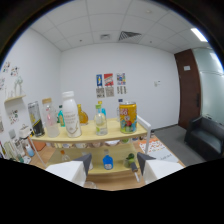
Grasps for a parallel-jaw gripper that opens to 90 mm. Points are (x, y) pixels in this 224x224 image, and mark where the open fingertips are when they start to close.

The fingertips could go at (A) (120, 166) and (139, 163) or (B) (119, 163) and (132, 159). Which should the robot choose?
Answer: A

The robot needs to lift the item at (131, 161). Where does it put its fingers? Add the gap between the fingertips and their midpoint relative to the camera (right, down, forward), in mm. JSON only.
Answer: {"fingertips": [[124, 167], [137, 162]], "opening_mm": 60, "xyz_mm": [76, 213, 306]}

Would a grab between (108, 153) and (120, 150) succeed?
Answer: No

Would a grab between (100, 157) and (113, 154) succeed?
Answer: Yes

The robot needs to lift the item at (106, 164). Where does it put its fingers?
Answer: [[102, 157], [111, 156]]

